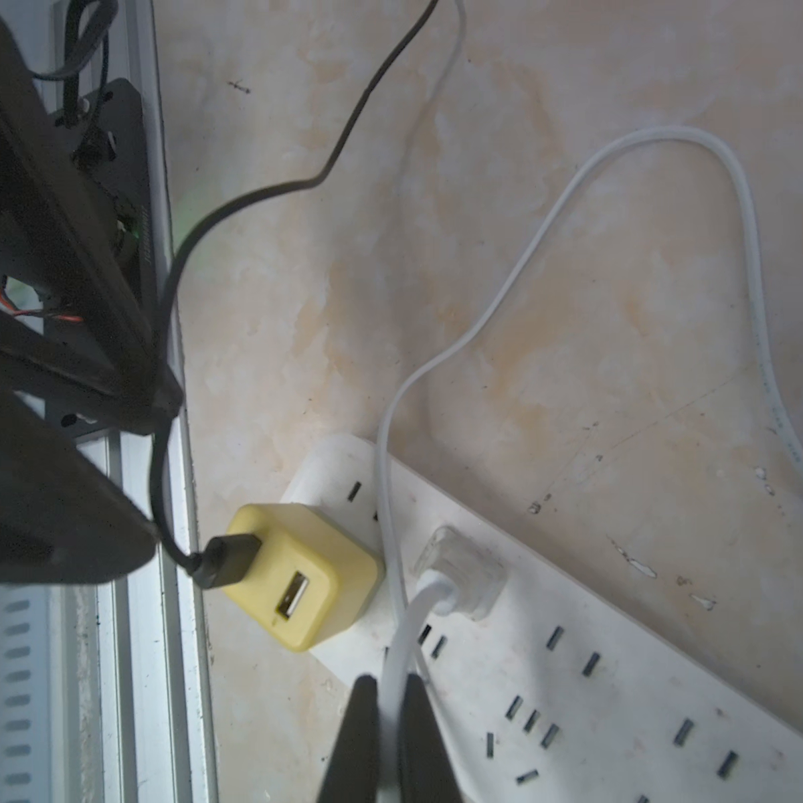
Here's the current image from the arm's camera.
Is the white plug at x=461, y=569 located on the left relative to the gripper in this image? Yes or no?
No.
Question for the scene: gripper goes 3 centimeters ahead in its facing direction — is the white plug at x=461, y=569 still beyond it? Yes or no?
Yes.
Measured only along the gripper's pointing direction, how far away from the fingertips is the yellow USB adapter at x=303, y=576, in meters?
The approach-axis offset between the TCP and the yellow USB adapter at x=303, y=576 is 0.036 meters.
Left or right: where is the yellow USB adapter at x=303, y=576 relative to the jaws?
The side of the gripper that the yellow USB adapter at x=303, y=576 is on is the left.
